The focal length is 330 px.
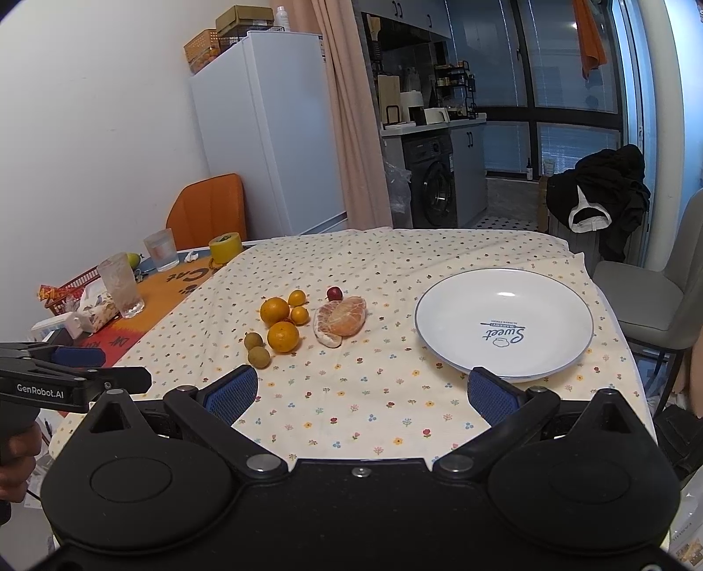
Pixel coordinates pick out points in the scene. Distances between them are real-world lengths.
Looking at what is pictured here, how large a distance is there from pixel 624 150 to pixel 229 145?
64.91 inches

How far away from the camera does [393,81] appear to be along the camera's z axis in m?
1.638

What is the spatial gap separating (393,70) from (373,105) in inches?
51.27

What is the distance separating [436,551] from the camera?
0.117 feet

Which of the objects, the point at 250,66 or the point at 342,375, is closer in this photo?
the point at 342,375

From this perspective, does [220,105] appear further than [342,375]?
Yes

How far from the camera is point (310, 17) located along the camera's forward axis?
1.110 meters

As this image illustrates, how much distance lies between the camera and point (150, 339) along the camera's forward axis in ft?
1.552

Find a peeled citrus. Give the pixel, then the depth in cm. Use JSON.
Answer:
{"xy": [342, 319], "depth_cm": 40.6}

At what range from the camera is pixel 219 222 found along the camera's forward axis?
4.184ft

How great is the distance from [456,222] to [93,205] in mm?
2250

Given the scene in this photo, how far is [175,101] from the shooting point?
1189mm

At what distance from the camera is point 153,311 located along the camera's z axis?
57.7 centimetres

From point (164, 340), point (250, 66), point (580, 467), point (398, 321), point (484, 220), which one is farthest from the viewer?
point (484, 220)

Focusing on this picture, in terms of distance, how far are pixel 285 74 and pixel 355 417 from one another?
125.2 cm

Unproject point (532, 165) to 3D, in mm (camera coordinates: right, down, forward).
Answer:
(1471, -1072, 2405)

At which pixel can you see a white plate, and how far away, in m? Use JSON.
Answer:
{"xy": [457, 316], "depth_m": 0.397}

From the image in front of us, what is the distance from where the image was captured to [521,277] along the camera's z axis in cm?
40.5

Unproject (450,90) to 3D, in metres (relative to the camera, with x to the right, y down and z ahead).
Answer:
(0.801, -1.799, 2.487)
